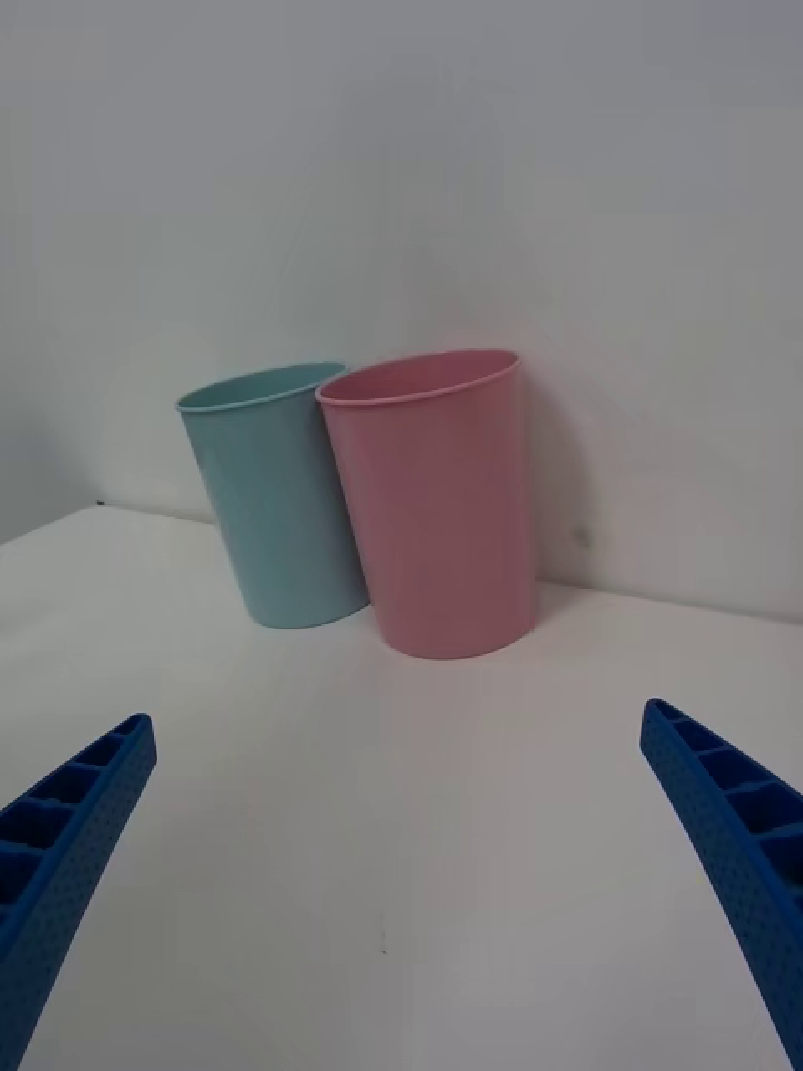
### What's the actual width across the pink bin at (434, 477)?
about 13.9 cm

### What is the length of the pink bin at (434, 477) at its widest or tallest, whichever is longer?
about 26.4 cm

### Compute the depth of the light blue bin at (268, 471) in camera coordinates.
about 55.9 cm

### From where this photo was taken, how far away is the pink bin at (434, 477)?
about 47.2 cm

